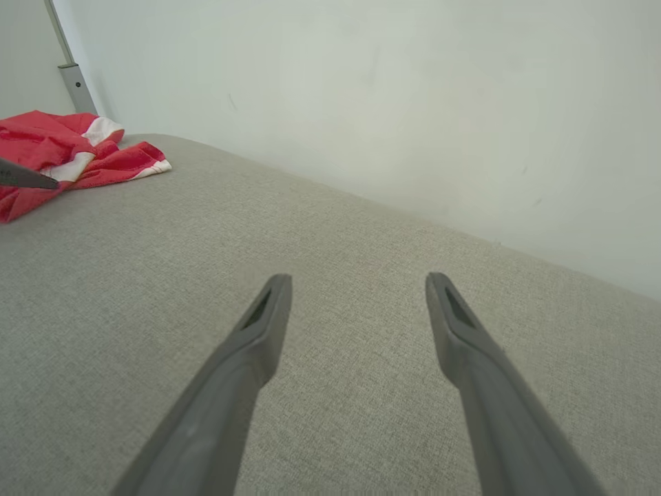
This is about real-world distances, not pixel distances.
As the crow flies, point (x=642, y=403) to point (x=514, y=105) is 32.1cm.
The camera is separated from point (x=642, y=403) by 18.0cm.
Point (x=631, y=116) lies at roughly 30.4cm from the camera.
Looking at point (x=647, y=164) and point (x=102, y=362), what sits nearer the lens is point (x=102, y=362).
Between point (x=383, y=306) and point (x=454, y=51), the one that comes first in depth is point (x=383, y=306).
